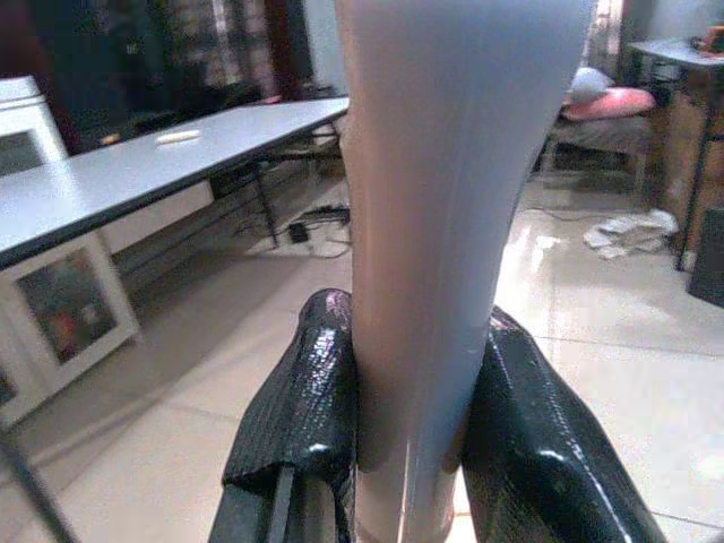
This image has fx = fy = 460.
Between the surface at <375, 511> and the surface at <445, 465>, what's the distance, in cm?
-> 1.7cm.
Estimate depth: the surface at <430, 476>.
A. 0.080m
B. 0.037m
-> A
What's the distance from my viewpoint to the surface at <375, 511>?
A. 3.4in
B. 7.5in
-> A
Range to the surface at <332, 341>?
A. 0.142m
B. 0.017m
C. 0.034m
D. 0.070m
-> D
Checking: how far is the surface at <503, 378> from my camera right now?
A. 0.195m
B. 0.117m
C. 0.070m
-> C
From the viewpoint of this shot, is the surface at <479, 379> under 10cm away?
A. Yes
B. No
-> A
